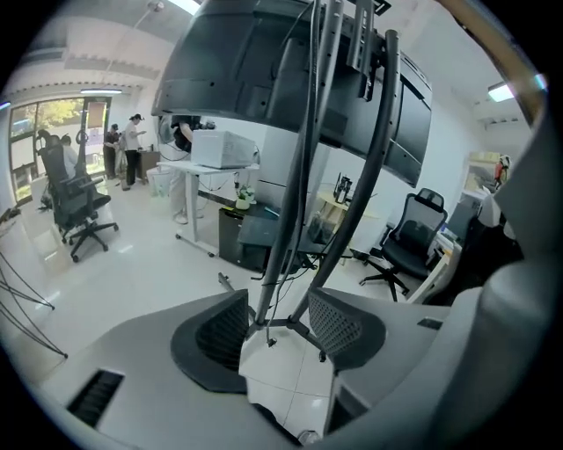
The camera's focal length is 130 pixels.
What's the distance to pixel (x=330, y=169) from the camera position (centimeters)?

137.4 cm

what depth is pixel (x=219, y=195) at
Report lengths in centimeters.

215.9 cm

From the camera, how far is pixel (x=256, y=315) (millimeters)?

593 mm

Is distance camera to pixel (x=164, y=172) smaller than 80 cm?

No

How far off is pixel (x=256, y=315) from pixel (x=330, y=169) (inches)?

59.0 in

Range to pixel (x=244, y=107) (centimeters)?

29.9 cm

